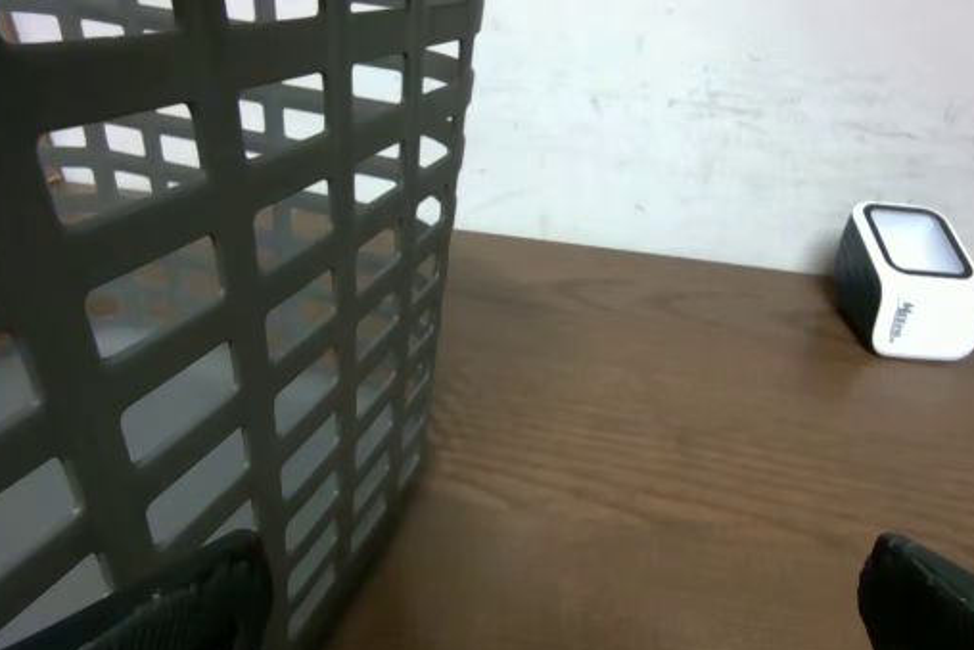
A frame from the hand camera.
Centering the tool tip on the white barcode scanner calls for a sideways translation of 25.9 centimetres right.
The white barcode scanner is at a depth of 45.4 centimetres.
